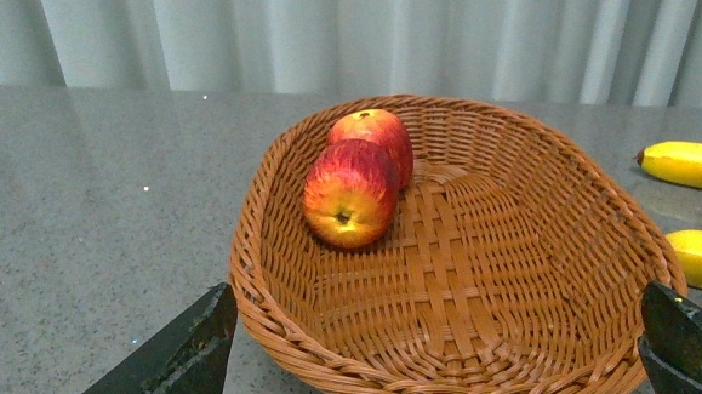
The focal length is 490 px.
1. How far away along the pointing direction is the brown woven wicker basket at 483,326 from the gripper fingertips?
Around 12.1 cm forward.
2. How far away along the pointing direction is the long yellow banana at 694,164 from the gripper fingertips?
Around 31.7 cm forward.
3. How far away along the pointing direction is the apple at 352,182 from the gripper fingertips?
Around 19.1 cm forward.
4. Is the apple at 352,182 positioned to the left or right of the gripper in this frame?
Going by the photo, left.
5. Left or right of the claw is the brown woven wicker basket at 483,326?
The brown woven wicker basket at 483,326? right.
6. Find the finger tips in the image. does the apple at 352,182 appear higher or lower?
In the image, the apple at 352,182 appears higher than the finger tips.
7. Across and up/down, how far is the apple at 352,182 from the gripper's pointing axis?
It's 3.1 cm left and 8.1 cm down in the gripper's frame.
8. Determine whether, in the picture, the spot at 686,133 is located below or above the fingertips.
The spot at 686,133 appears above the fingertips in the picture.
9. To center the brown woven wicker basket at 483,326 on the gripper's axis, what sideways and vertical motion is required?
It's 4.6 cm right and 13.6 cm down.
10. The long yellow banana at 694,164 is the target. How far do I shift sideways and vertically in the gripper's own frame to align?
Shift 27.4 cm right and 13.2 cm down.
